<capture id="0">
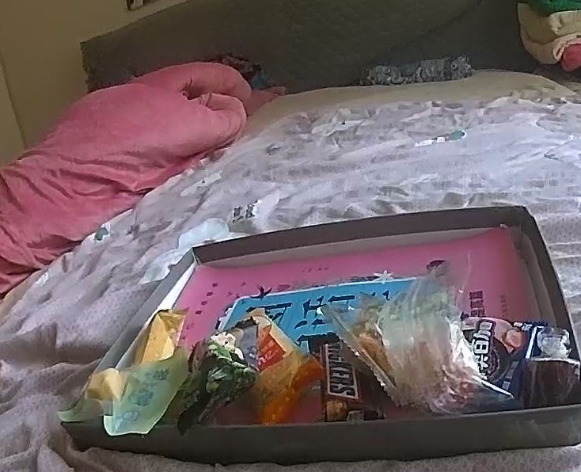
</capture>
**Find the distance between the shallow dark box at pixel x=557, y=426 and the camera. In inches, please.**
6.9 inches

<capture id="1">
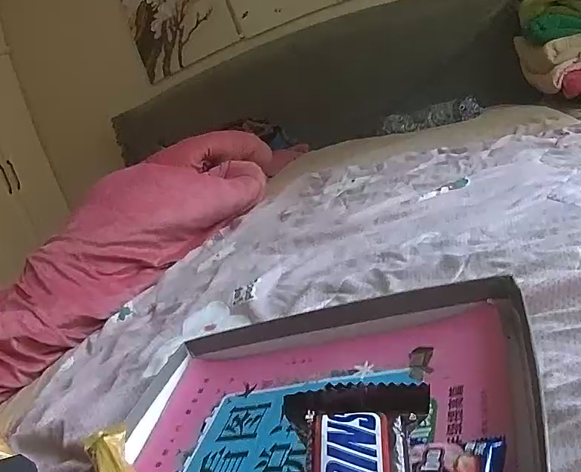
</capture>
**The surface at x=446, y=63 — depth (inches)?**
73.4 inches

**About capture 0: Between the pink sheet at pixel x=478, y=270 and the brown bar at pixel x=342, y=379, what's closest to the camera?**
The brown bar

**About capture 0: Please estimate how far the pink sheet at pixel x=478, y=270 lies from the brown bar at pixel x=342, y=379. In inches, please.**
5.9 inches

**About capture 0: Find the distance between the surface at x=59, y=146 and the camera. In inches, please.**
32.1 inches

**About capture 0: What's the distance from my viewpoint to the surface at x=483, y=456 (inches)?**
7.4 inches

